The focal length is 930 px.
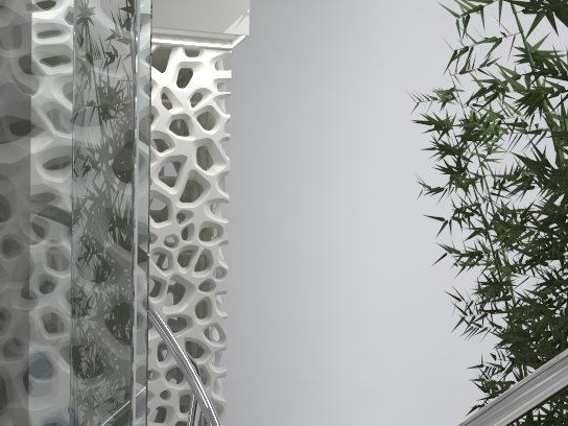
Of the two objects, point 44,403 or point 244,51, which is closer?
point 44,403

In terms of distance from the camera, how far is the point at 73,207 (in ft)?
3.12

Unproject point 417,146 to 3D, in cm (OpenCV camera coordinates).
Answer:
(124, -61, 871)

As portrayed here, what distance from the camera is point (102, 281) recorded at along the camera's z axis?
957mm

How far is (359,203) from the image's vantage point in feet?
27.9

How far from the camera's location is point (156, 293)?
680cm

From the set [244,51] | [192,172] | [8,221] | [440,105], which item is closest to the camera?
[8,221]

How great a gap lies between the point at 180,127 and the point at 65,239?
591 cm

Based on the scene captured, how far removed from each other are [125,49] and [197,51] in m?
5.03

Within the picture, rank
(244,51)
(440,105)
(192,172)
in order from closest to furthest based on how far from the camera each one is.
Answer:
(192,172), (244,51), (440,105)

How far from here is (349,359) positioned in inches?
332

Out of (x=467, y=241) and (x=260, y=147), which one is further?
(x=467, y=241)

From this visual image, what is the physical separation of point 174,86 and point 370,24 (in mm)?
3332

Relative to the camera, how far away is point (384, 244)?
28.1 feet

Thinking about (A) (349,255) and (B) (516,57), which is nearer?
(A) (349,255)

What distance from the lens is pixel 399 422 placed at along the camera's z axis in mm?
8564

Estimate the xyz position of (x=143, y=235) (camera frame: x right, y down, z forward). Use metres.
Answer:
(-0.15, 0.02, 0.97)

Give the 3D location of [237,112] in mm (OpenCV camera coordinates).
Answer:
(-407, -877, 8201)

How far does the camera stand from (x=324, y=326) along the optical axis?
27.5ft

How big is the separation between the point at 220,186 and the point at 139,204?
4.97m

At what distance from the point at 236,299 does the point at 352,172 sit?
158 cm

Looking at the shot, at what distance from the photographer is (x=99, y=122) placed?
0.96 meters

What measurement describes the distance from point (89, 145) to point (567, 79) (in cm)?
249
